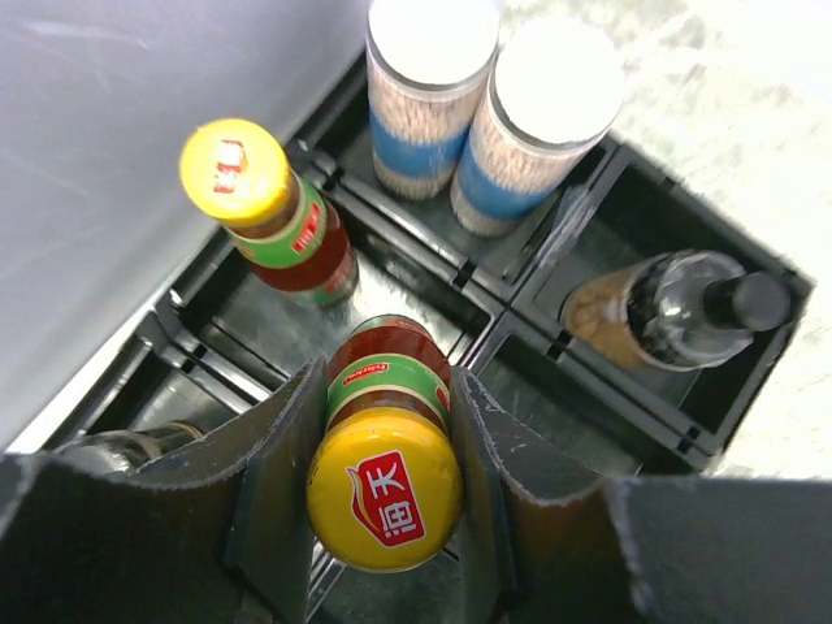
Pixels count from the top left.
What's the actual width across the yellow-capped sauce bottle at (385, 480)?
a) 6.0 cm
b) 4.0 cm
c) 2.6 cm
c)
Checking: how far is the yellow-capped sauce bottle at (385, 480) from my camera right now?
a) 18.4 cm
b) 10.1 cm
b)
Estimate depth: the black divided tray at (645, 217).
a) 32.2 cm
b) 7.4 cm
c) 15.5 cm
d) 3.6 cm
a)
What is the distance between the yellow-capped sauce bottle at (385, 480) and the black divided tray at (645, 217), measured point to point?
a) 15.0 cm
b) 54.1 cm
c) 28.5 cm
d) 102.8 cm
c)
